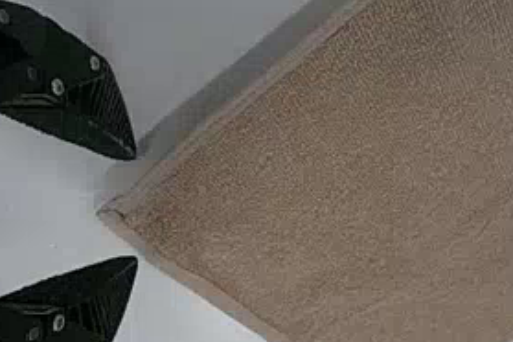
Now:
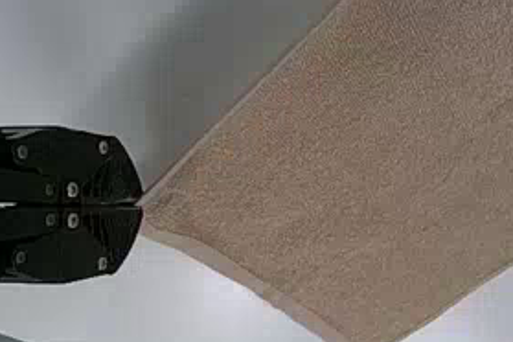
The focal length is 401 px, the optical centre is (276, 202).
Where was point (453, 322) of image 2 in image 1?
out of view
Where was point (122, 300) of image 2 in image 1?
[129, 339]
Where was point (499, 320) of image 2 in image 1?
out of view
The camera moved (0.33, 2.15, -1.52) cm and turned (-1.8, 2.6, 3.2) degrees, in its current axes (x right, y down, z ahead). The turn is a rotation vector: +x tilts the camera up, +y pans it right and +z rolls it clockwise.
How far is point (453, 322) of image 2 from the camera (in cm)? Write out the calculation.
In image 1: out of view, so can't triangulate
Depth ≈ 42.7 cm
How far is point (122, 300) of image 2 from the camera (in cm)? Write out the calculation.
In image 1: (129, 339)
Lens distortion: small
Without the rotation = (129, 339) rotated by (1.8, -2.6, -3.2) degrees = (117, 336)
Parallax in y = 336 − 300 = 36 px
Pixels from centre = 336 − 202 = 134 px
Depth = (focal length × move down − pixels from centre × move ahead) / parallax = (401 × 2.15 − 134 × (-1.52)) / 36 = (862.15 − (-203.68)) / 36 = 1065.83 / 36 = 29.6 cm
